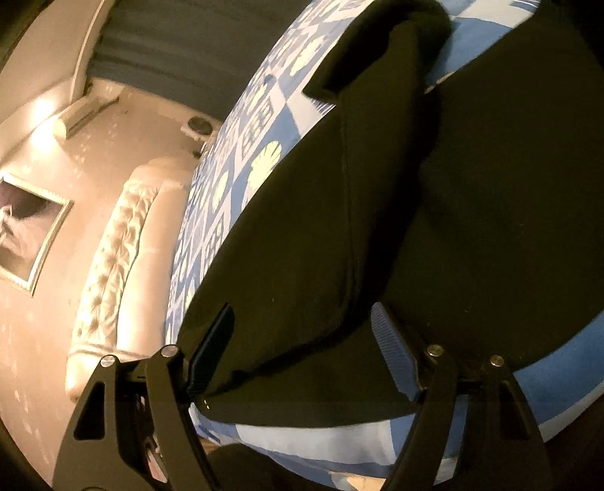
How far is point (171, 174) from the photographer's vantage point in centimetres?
151.7

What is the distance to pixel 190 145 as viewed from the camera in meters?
2.199

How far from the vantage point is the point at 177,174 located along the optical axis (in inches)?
60.75

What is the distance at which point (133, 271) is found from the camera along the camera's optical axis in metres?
1.013

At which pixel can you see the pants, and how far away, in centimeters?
(415, 212), 11.2 centimeters

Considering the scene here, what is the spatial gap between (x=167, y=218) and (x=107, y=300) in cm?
64.7

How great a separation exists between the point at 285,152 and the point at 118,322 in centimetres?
113.0

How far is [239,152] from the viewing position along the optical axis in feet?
1.753

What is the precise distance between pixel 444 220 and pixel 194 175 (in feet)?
5.917

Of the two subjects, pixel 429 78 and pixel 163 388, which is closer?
pixel 163 388

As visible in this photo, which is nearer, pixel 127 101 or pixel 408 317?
pixel 408 317

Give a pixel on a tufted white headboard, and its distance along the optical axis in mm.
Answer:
[113, 257], 1016 mm

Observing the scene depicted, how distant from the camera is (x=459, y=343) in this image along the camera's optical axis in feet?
0.239

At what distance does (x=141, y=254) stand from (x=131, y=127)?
1.977 m

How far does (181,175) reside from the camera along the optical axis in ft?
5.089

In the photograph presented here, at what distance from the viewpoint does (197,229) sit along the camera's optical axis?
0.779 m

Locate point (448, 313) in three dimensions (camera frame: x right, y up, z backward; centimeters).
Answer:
(6.3, -3.0, -8.2)

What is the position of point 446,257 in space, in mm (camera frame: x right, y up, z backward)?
(66, -7, -92)

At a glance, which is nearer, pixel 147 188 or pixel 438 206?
pixel 438 206
